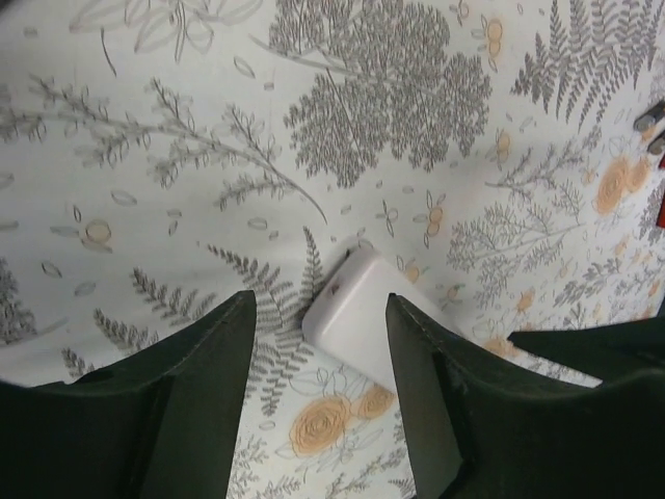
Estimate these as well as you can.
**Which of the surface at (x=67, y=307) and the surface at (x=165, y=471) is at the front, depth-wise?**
The surface at (x=165, y=471)

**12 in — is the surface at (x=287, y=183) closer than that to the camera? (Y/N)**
Y

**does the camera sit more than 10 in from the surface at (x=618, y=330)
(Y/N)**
N

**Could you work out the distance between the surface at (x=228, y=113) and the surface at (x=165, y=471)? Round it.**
About 5 in

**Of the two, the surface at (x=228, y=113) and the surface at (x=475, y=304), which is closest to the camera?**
The surface at (x=228, y=113)

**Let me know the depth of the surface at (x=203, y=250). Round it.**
About 6 in

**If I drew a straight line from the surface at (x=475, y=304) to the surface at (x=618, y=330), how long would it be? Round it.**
About 4 in

